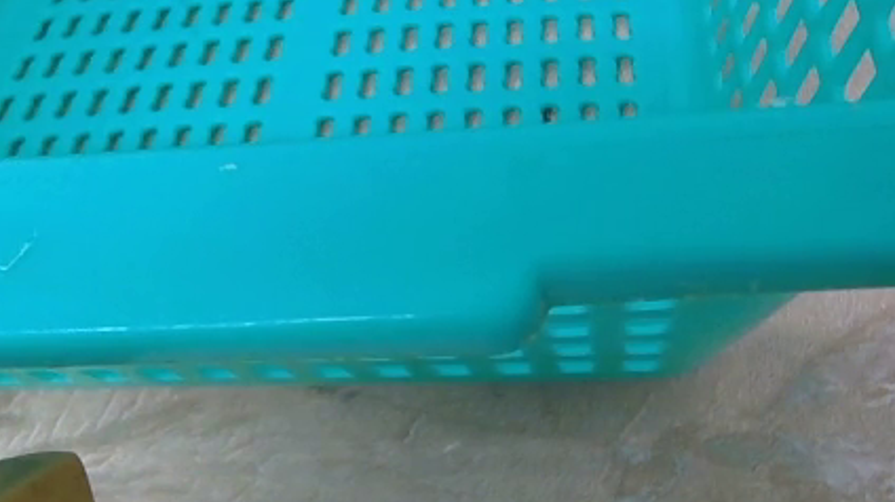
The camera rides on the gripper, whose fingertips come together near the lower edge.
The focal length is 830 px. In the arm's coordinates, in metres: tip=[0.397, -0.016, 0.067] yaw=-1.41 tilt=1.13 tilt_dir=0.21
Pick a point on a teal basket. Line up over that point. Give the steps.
Teal basket: at (307, 36)
Going straight down, the gripper lands at: (507, 494)
Offset right in the image ≈ -0.059 m
Offset up in the image ≈ 0.135 m
Image right, in the arm's axes = (cos(yaw), sin(yaw)) = (cos(-1.41), sin(-1.41)) = (0.160, -0.987)
Image up, in the arm's axes = (-sin(yaw), cos(yaw)) = (0.987, 0.160)
Move = offset right × image right + offset up × image up = -0.059 × (0.160, -0.987) + 0.135 × (0.987, 0.160) = (0.124, 0.080) m
Goal = tip + move = (0.397, -0.016) + (0.124, 0.080) = (0.521, 0.064) m
Distance to move = √(0.124² + 0.080²) = 0.148 m
Lined up before the move (within 0.02 m)? 0.148 ≥ 0.02, so no
